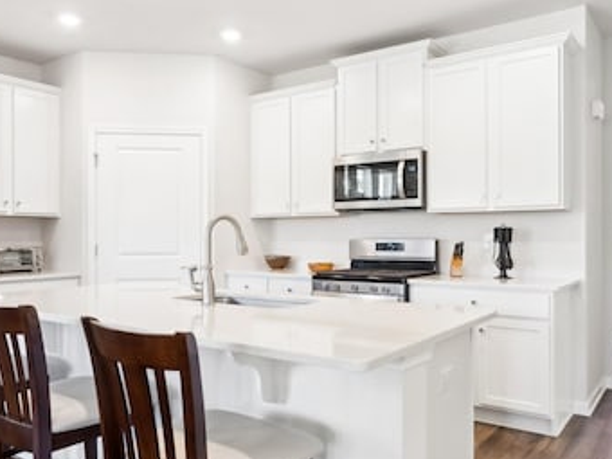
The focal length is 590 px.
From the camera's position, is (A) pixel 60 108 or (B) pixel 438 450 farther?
(A) pixel 60 108

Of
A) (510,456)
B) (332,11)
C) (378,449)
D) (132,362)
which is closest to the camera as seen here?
(132,362)

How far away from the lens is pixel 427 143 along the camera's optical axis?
13.7 feet

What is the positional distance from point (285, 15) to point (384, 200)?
4.88ft

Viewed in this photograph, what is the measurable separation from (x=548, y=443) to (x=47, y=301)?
2746 mm

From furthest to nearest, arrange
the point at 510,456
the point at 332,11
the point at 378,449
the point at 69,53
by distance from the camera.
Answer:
the point at 69,53 → the point at 332,11 → the point at 510,456 → the point at 378,449

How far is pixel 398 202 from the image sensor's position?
4.27 m

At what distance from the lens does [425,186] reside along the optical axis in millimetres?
4191

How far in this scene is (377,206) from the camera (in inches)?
172

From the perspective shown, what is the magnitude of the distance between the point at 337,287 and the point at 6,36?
10.1 ft

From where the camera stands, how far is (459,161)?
4.05m

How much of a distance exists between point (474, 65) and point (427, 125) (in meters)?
0.50

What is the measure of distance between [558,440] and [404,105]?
7.79 feet

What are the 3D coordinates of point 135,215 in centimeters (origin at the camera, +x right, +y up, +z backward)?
(-139, 12, -475)

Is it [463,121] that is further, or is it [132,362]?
[463,121]

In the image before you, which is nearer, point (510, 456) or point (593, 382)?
point (510, 456)

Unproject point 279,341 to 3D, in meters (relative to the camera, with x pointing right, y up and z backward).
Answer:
(-0.07, -0.31, -1.62)

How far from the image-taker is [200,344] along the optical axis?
1.66m

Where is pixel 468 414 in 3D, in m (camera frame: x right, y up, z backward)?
(0.60, -0.68, -2.17)

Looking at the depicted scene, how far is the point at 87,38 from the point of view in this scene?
439 centimetres

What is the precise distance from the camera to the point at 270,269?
522cm

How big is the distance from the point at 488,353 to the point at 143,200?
2.87m

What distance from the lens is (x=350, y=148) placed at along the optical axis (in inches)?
178
